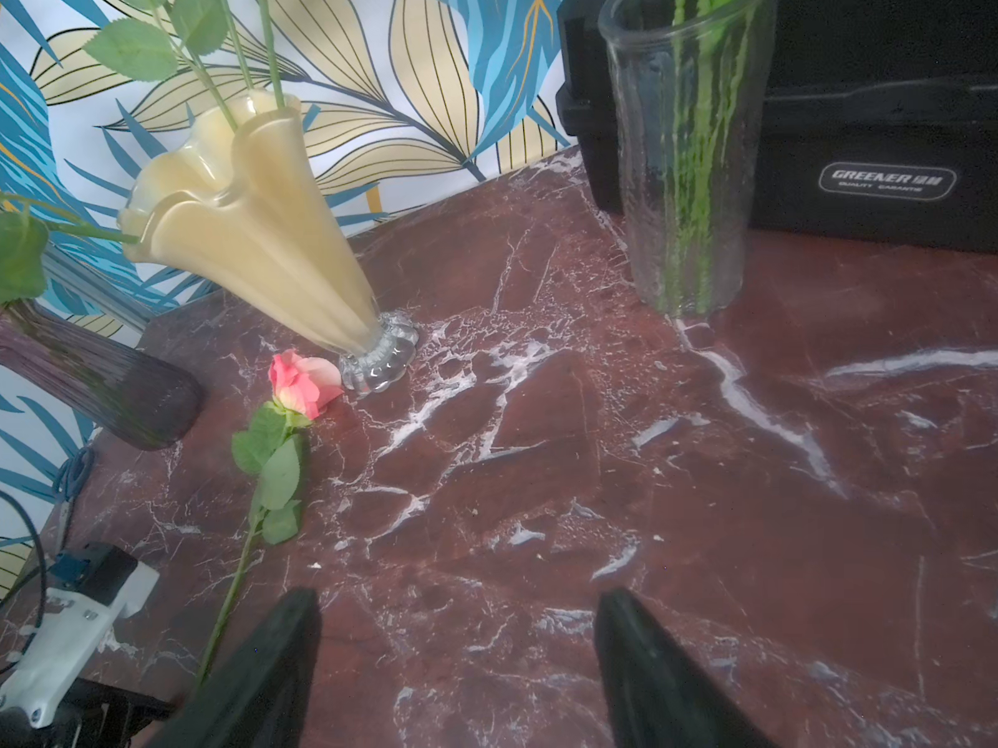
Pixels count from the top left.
Prompt: Up or down from the gripper's aim in the wrist cam: how far to the green stem at (271,48)?
Response: About 0.134 m up.

Prompt: Forward gap along the gripper's axis between gripper tips and the green stem at (271,48)?
Response: The green stem at (271,48) is 0.233 m ahead.

Prompt: What's the sideways correction so the jaws line up with the green stem at (271,48)?
Response: 0.109 m left or so.

Prompt: Would moving the gripper 0.53 m in its pointing direction leave it still before the pink rose at (304,378)?
Response: No.

